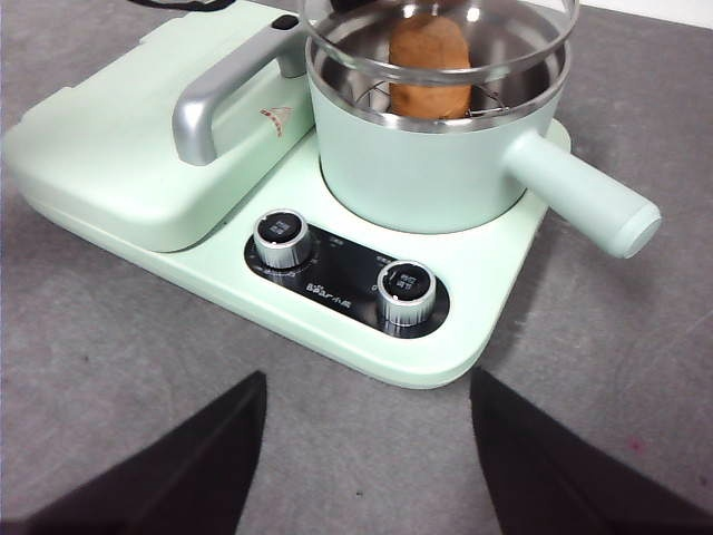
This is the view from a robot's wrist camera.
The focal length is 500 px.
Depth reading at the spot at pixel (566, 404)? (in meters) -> ~0.310 m
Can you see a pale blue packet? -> Nope
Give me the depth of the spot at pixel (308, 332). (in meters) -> ~0.288 m
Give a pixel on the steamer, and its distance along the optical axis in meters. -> (423, 167), 0.283 m
